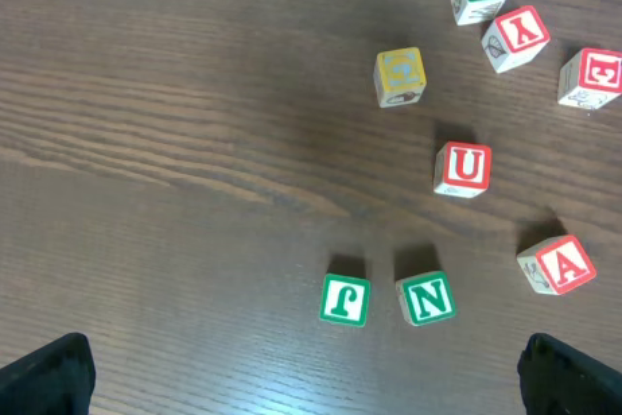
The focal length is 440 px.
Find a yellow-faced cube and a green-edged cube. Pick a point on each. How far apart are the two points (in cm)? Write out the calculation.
Yellow-faced cube: pixel (399, 70), depth ≈ 31.1 cm
Green-edged cube: pixel (348, 290), depth ≈ 28.7 cm
Gap in the image plane ≈ 15.6 cm
Depth gap = 31.1 - 28.7 = 2.4 cm
Distance = sqrt(gap in the image plane^2 + depth gap^2) = sqrt(15.6^2 + 2.4^2) = 15.8 cm
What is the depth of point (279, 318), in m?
0.318
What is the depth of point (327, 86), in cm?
34.4
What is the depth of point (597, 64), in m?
0.301
